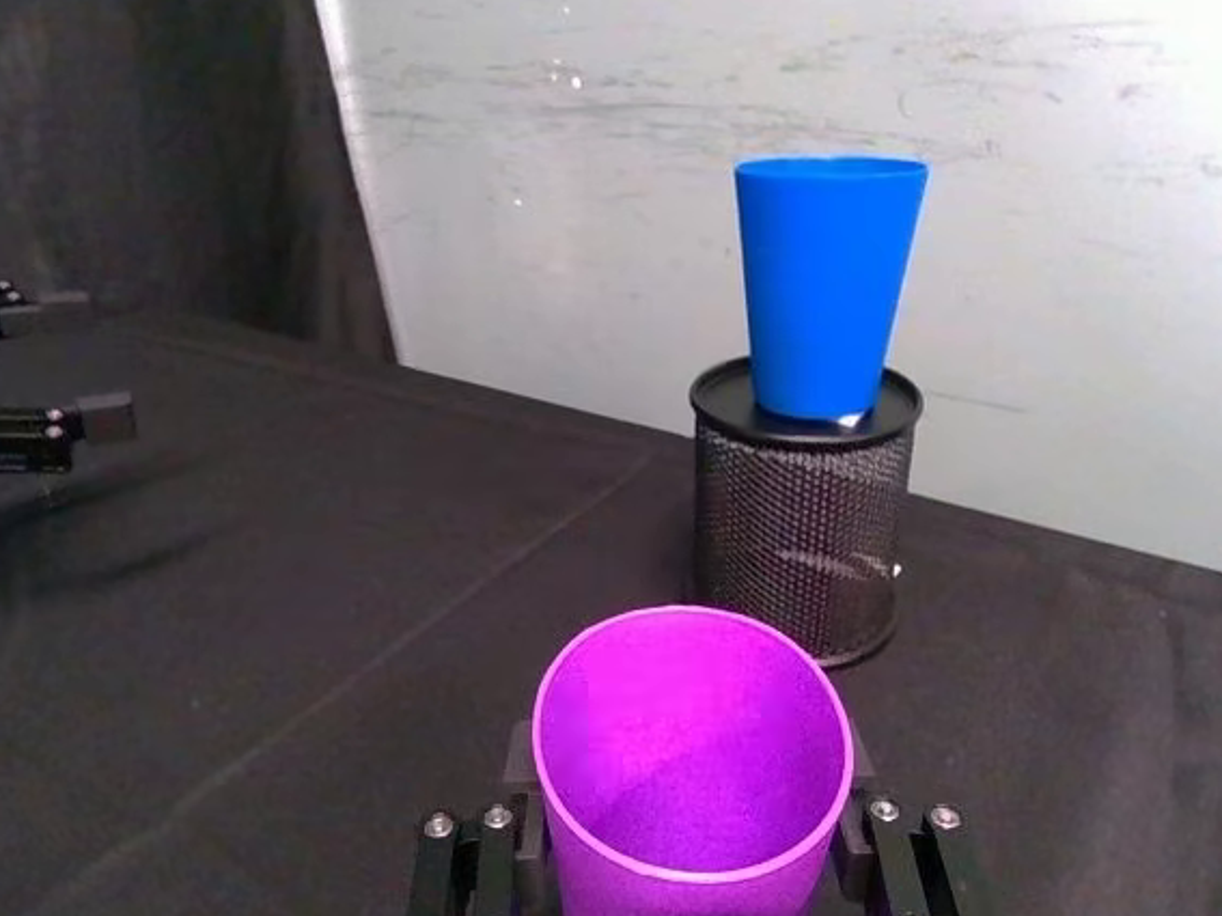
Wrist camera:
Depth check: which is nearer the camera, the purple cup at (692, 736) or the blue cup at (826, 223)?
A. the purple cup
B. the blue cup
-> A.
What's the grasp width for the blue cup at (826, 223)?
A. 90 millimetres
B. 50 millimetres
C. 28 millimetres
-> B.
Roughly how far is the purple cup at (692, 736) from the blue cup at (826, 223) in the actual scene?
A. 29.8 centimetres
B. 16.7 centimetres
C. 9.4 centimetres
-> B.
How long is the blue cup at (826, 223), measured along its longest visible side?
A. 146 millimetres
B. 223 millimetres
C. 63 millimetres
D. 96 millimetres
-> D.
